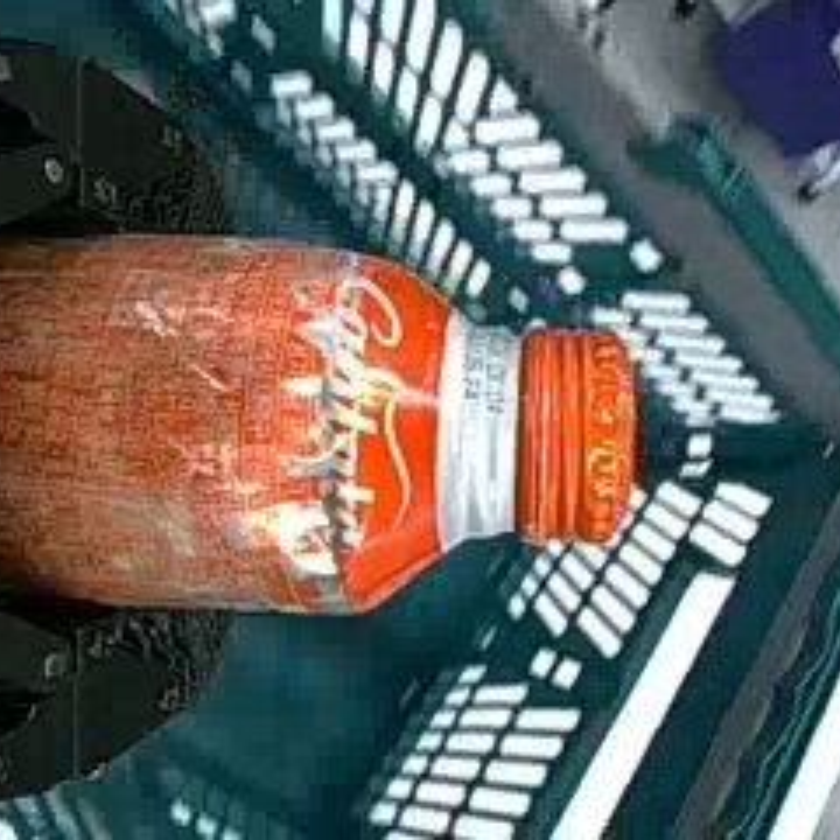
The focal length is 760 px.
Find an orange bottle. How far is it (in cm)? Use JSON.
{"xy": [211, 425], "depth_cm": 11.8}
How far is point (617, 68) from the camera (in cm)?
24.6
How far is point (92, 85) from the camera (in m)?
0.131
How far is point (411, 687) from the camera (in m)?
0.461
